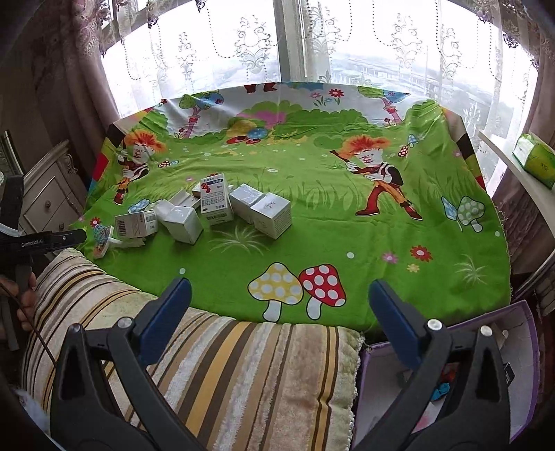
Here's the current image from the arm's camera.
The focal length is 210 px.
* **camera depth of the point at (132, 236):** 286 millimetres
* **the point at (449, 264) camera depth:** 225 millimetres
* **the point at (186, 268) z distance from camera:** 270 millimetres
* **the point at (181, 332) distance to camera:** 153 millimetres
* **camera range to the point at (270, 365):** 132 millimetres
